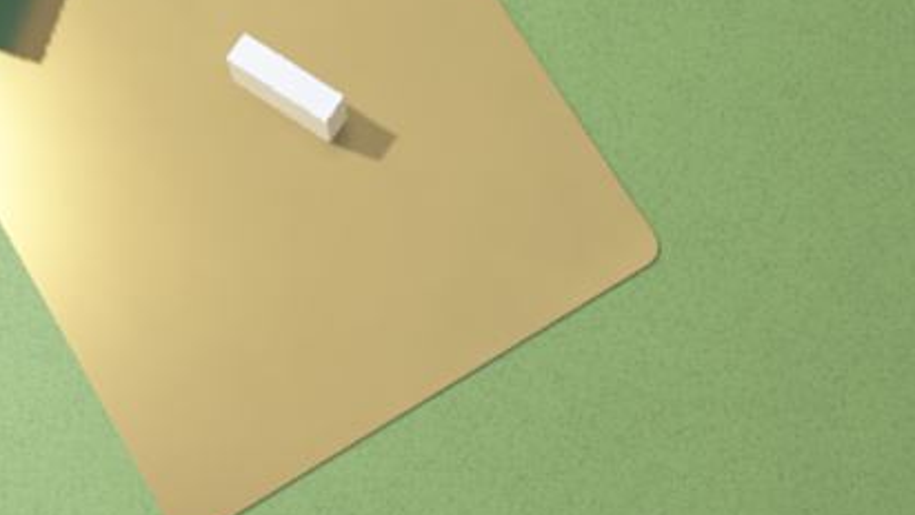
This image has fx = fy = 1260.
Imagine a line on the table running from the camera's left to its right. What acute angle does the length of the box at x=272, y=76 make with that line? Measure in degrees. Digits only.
33
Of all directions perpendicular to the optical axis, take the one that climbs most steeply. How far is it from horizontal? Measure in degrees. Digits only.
13
